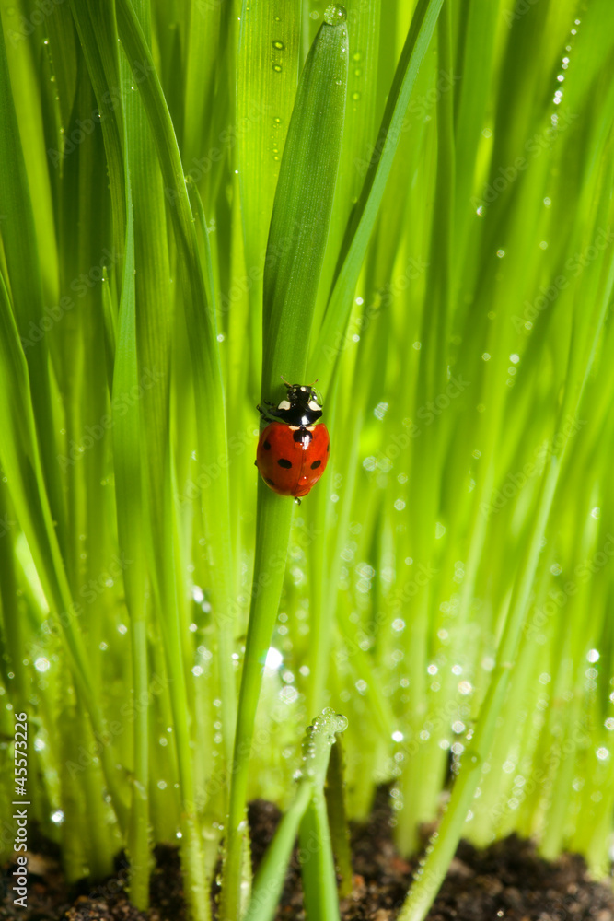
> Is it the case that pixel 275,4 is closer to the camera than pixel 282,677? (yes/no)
yes
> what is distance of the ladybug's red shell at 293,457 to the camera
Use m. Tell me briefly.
I'd estimate 0.053 meters.
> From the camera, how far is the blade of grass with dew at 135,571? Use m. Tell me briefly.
Maybe 0.060 meters.
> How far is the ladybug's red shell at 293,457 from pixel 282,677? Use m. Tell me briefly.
I'd say 0.037 meters.
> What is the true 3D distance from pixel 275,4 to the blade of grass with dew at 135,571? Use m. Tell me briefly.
About 0.039 meters apart.
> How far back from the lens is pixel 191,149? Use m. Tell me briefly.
Approximately 0.058 meters.
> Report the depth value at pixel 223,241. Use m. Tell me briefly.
Pixel 223,241 sits about 0.063 meters away.
